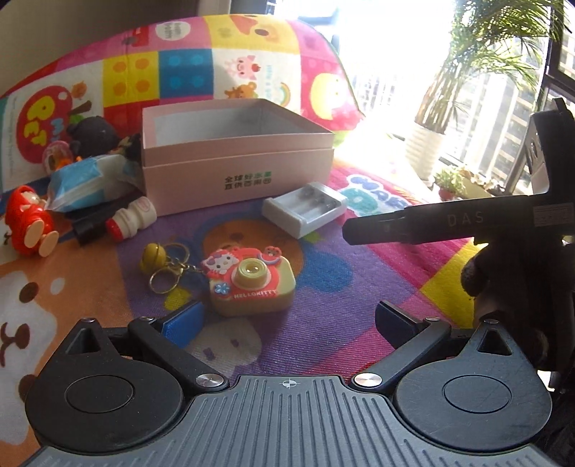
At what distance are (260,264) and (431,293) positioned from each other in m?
0.144

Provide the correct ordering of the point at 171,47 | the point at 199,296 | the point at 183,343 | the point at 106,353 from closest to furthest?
the point at 106,353 < the point at 183,343 < the point at 199,296 < the point at 171,47

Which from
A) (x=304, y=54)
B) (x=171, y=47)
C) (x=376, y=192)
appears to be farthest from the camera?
(x=304, y=54)

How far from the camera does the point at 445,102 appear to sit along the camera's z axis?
1315 mm

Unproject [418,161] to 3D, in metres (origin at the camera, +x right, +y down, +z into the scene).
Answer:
(0.876, -0.507, 1.596)

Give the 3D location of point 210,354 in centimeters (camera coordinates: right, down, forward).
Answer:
(-4.4, 6.7, 14.0)

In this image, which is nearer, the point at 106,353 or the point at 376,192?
the point at 106,353

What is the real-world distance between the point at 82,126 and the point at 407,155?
1.812 metres

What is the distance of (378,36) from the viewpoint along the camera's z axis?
6.217 feet

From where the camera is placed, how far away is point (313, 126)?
0.298 m

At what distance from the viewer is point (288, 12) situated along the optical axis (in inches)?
94.98

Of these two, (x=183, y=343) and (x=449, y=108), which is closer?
(x=183, y=343)

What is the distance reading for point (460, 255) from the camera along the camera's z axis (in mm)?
237

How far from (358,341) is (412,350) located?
9.2cm

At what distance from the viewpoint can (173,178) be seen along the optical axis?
215 mm

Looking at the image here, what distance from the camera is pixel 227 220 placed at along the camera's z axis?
24.2 centimetres

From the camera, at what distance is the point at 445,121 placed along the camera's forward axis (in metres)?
1.391

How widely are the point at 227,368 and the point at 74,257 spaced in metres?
0.163

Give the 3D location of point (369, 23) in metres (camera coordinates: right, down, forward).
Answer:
(0.791, -2.058, 1.888)

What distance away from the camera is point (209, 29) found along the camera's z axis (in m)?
0.389

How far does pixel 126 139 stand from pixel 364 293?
1.080 ft

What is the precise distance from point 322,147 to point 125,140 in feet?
0.812

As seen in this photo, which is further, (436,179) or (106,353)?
(436,179)
